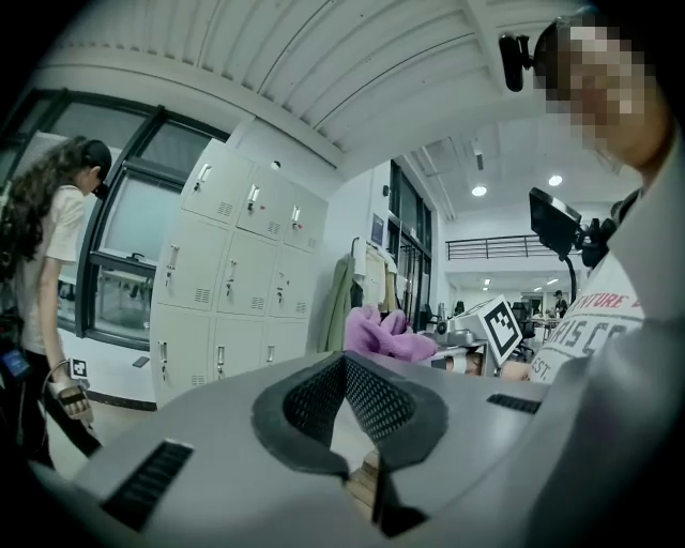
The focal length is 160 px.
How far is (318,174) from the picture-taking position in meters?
1.767

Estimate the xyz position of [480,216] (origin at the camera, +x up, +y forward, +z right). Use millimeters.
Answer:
(2140, 4921, 5206)

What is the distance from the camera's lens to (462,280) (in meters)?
5.678

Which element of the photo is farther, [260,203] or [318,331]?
[318,331]

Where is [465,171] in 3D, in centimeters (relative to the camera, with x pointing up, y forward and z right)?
(301.3, 368.7, 361.8)

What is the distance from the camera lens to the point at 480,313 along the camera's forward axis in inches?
5.73

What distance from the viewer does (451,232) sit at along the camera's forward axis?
5623mm

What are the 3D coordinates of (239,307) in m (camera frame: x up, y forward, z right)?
(-0.193, 0.791, -0.573)

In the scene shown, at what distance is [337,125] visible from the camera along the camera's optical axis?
1.475 meters

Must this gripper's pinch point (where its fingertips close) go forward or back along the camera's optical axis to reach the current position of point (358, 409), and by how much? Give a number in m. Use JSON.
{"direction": "back", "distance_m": 0.025}

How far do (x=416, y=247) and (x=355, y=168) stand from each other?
3179 mm

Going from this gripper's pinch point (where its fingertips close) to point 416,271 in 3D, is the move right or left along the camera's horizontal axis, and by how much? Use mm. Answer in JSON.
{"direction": "right", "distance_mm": 2091}

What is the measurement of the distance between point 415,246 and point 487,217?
366.1 cm

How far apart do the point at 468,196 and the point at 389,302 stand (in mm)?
5597

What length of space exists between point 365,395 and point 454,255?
6856 millimetres

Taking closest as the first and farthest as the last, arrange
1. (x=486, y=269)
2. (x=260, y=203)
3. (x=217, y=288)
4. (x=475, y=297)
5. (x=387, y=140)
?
(x=217, y=288), (x=260, y=203), (x=387, y=140), (x=486, y=269), (x=475, y=297)

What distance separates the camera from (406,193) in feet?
13.885

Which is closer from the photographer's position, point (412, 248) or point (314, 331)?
point (314, 331)

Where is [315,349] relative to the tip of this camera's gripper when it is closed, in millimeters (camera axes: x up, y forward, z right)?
(-795, 1562, -320)

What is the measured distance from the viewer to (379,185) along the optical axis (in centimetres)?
266.6

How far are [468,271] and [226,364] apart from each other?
6.714 meters

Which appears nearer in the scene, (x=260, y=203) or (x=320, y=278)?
(x=260, y=203)

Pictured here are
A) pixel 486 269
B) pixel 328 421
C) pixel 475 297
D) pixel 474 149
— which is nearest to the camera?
pixel 328 421

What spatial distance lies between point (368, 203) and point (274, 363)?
94.67 inches

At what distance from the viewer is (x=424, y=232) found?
4.839 metres

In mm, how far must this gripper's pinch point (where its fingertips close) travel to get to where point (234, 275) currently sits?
898

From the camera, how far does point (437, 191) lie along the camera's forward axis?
4751 millimetres
